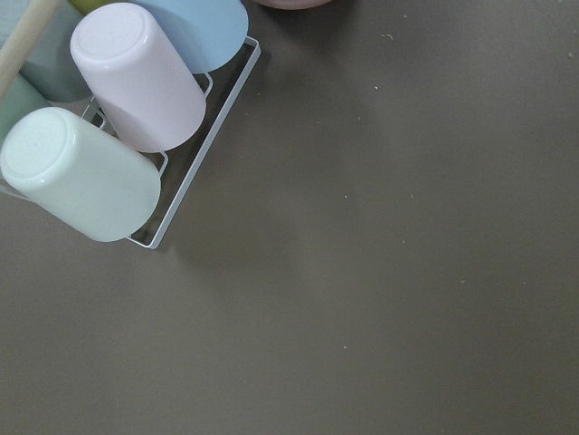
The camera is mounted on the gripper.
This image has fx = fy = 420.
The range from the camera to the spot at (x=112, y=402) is 37 cm.
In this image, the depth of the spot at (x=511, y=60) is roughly 40 cm.
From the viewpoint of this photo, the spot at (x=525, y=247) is 36 cm away.
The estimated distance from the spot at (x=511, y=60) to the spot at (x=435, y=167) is 13 cm.
